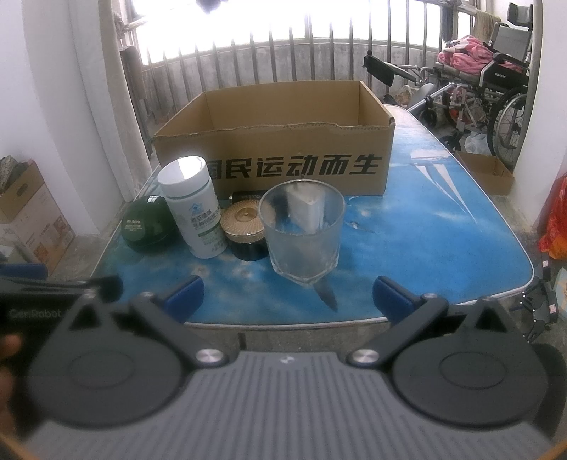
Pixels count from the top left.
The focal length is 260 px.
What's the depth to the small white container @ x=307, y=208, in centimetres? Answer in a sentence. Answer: Seen from the camera, the small white container @ x=307, y=208 lies at a depth of 27.1 cm.
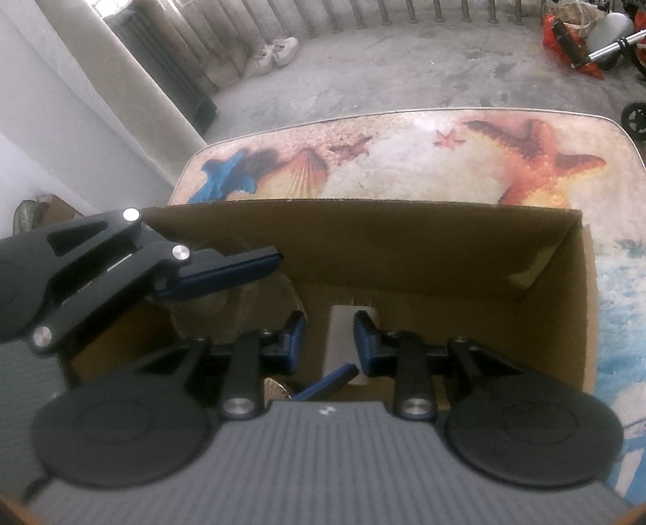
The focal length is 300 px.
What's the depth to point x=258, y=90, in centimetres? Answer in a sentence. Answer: Seen from the camera, point x=258, y=90 lies at a depth of 136.3 cm.
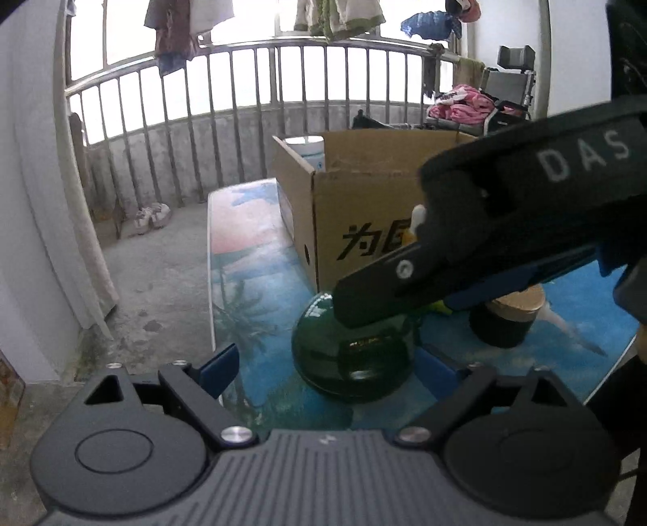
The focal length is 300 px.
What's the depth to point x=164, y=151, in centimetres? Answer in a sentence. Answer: Seen from the camera, point x=164, y=151 lies at a depth of 166.3 cm.
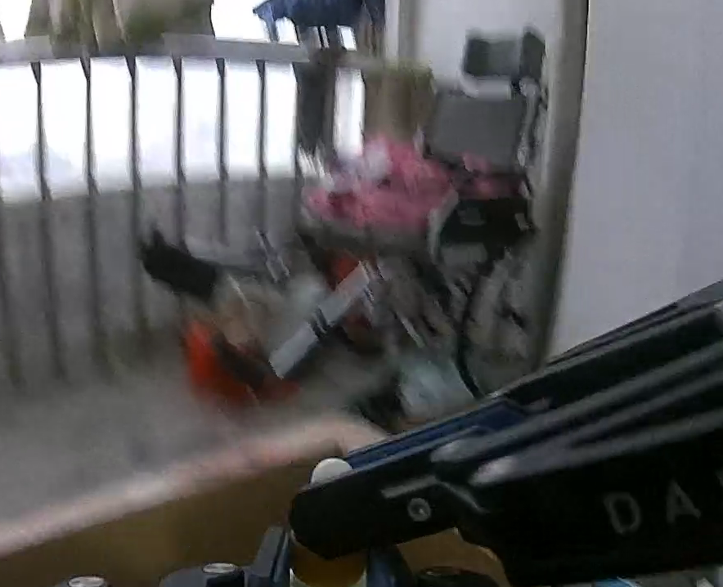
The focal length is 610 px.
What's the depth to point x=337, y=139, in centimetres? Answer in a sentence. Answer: Seen from the camera, point x=337, y=139 lies at a depth of 221.5 cm.
